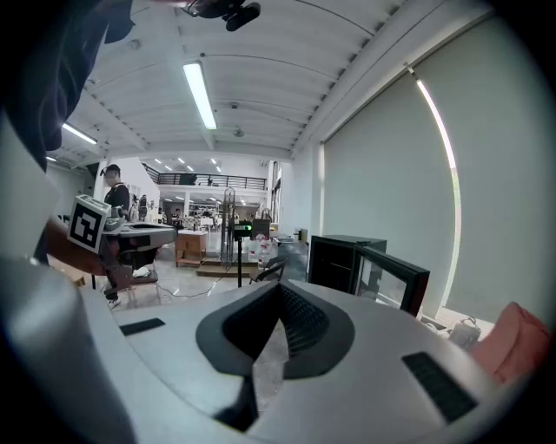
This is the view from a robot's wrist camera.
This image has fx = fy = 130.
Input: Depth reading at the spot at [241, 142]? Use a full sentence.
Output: The spot at [241, 142] lies at roughly 3.13 m from the camera.
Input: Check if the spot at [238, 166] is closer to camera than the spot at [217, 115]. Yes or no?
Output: No.
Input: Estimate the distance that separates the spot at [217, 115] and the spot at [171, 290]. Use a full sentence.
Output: From the spot at [217, 115] to the spot at [171, 290] it is 3.27 m.
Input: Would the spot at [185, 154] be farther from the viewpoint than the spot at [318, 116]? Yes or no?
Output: Yes.
